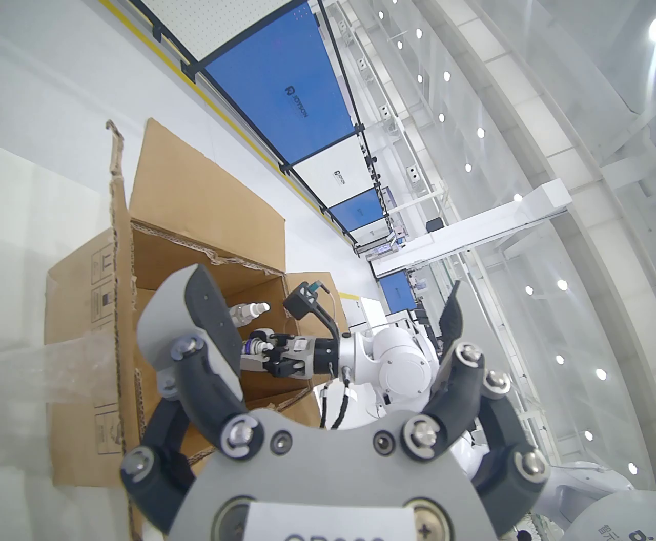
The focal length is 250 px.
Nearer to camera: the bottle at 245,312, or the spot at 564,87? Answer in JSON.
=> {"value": "bottle at 245,312"}
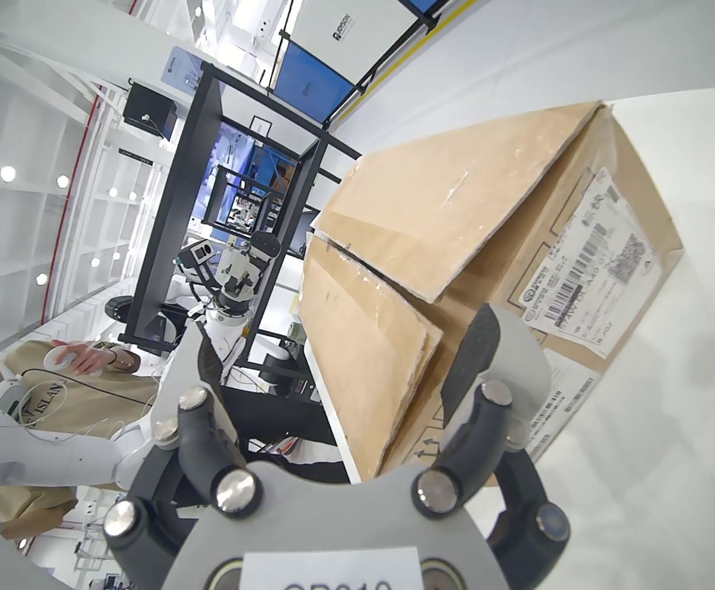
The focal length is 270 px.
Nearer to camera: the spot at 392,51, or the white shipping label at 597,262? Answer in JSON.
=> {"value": "white shipping label at 597,262"}
